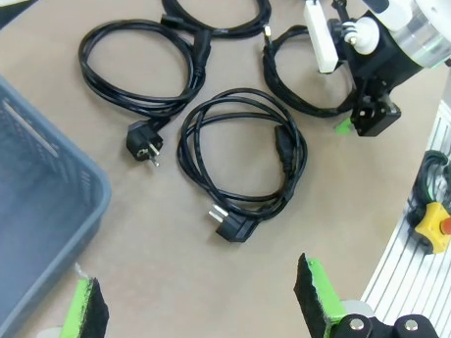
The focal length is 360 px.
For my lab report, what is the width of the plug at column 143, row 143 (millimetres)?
about 39 mm
